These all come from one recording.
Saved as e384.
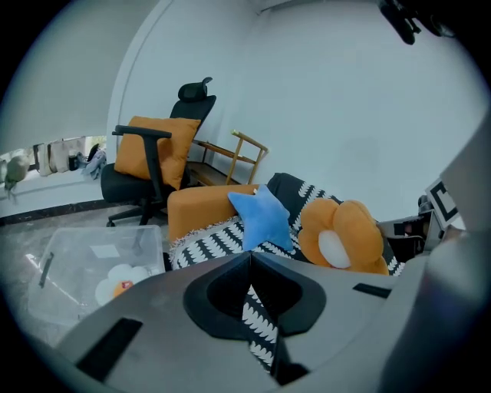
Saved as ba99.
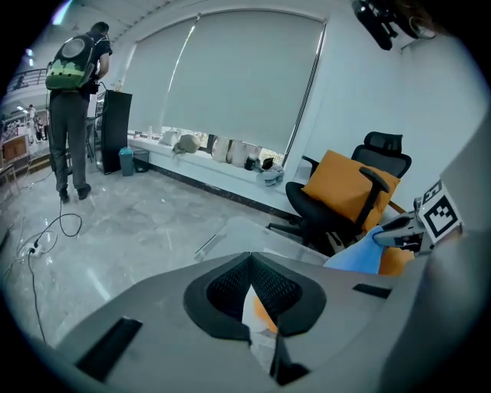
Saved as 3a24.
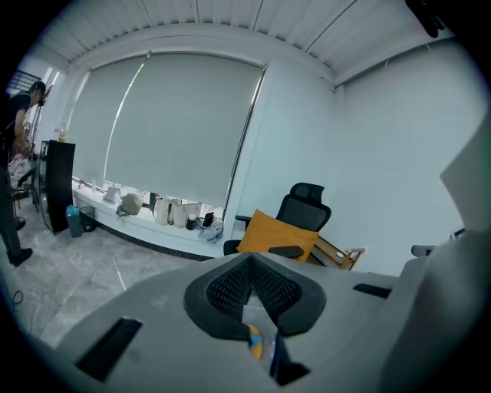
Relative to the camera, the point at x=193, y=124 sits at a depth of 107.5 centimetres.
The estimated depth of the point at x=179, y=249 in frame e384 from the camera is 36.2 centimetres.
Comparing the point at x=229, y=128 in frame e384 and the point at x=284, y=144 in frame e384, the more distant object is the point at x=229, y=128 in frame e384.
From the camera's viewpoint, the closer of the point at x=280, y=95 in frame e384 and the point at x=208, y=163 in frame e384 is the point at x=280, y=95 in frame e384.
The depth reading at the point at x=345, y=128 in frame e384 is 47.6 centimetres.
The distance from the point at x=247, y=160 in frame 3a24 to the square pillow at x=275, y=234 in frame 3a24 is 69.1 centimetres.
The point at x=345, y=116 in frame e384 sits 46.3 centimetres from the camera.
